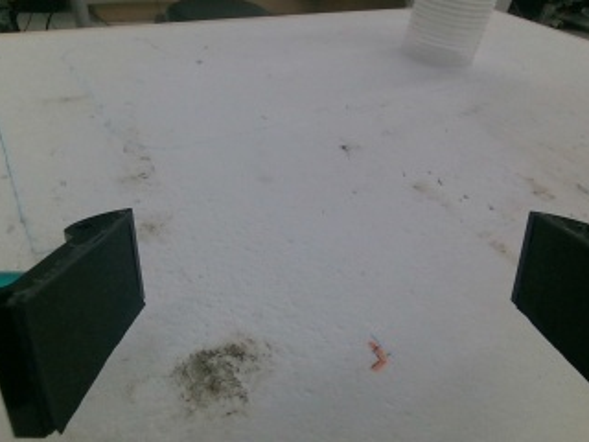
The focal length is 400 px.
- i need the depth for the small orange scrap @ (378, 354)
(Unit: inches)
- 5.3 inches or so.
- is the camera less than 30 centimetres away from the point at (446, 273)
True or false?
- true
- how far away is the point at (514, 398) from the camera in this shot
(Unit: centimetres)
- Looks like 12.9 centimetres.
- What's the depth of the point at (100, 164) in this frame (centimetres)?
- About 20.0 centimetres from the camera.
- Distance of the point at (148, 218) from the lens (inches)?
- Estimated at 6.9 inches.
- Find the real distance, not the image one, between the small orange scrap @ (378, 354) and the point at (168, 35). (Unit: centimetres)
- About 34.8 centimetres apart.
